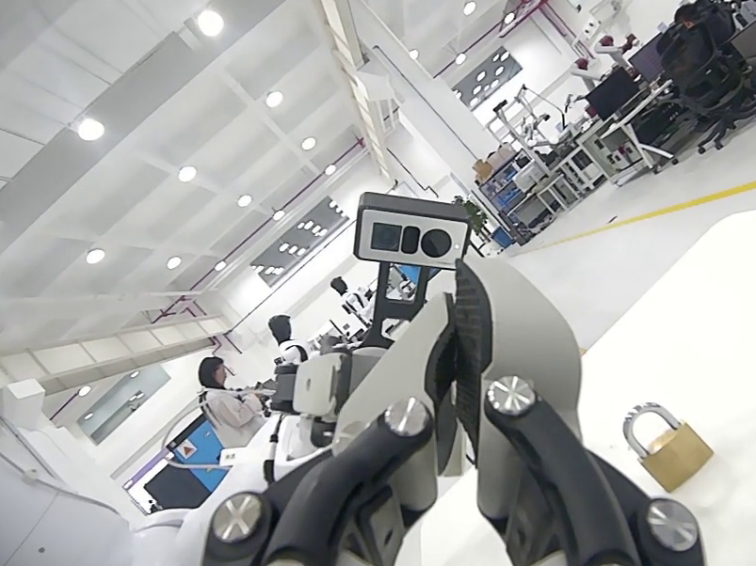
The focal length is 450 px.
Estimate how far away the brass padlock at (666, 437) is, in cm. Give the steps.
True size ~ 4.1 cm
Edges: (640, 462), (683, 423)
Apparent size = sqrt((683 - 640)**2 + (462 - 423)**2) = 58 px
Distance from the camera = focal length * true size / apparent size = 450 * 4.1 / 58 = 31.8 cm
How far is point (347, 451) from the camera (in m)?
0.08
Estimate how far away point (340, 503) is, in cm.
7.1
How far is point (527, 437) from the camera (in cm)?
7.9
